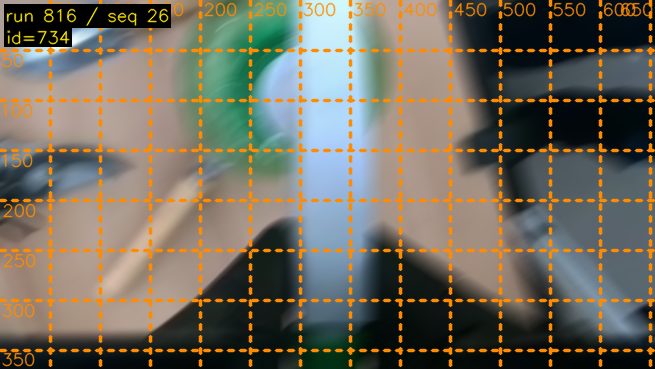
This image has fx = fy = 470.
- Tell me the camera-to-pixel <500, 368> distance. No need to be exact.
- Approximately 48 millimetres
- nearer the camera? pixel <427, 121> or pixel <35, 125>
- Pixel <35, 125>
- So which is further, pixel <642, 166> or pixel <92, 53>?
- Pixel <642, 166>
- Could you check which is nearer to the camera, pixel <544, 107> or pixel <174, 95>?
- Pixel <174, 95>
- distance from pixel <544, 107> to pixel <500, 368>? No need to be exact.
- Approximately 1335 millimetres
